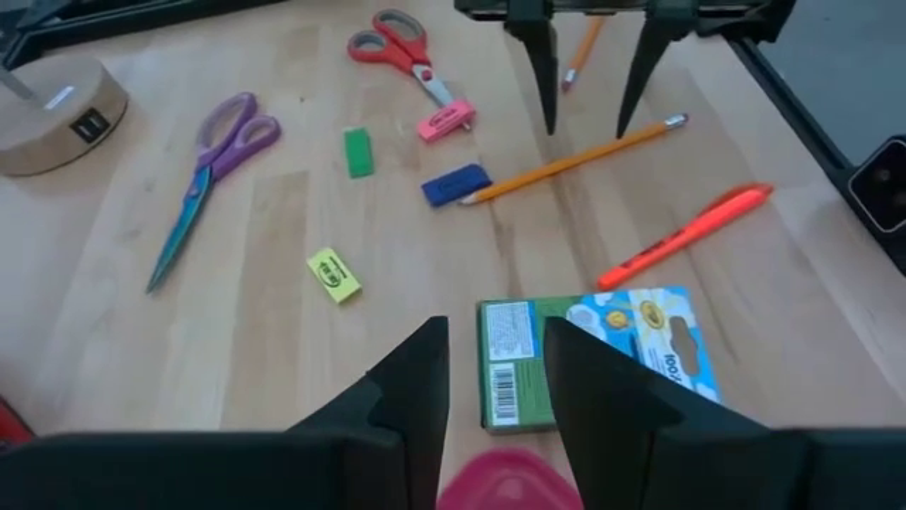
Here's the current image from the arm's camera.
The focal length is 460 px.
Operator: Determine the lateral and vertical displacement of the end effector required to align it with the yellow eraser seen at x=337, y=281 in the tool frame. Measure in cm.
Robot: 9.2 to the left, 6.5 down
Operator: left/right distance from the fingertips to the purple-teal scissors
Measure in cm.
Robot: 19.5 to the left
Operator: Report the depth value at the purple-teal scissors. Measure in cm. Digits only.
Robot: 41.0
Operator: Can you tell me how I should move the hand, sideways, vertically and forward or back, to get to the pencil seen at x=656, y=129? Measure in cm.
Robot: 14.1 to the right, 3.0 up, 26.6 forward
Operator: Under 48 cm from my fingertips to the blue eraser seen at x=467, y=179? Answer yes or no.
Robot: yes
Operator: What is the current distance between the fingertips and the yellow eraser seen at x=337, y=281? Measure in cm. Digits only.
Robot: 22.2
